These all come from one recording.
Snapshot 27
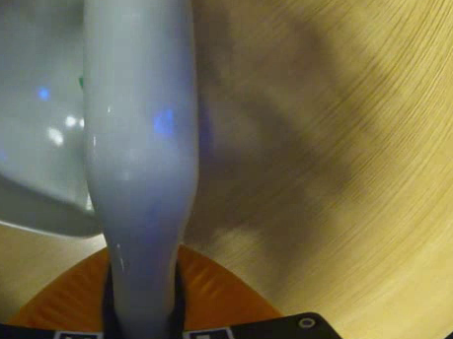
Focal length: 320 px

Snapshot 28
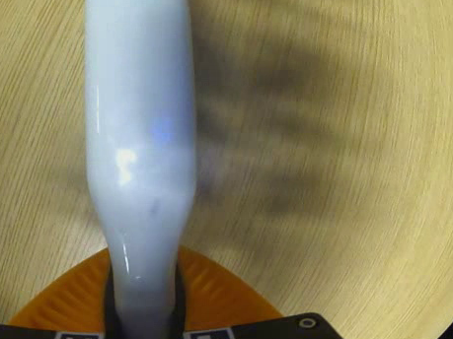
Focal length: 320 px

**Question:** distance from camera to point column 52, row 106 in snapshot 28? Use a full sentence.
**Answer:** Looking through the camera, point column 52, row 106 in snapshot 28 is about 6.1 in away.

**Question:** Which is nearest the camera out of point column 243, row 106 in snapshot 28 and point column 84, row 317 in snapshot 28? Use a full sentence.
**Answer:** Looking at point column 243, row 106 in snapshot 28 and point column 84, row 317 in snapshot 28, the camera sits closer to point column 84, row 317 in snapshot 28.

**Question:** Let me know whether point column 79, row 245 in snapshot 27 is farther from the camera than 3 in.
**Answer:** Yes.

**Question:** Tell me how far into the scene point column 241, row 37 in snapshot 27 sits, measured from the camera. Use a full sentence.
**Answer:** Point column 241, row 37 in snapshot 27 is at a depth of 5.9 in.

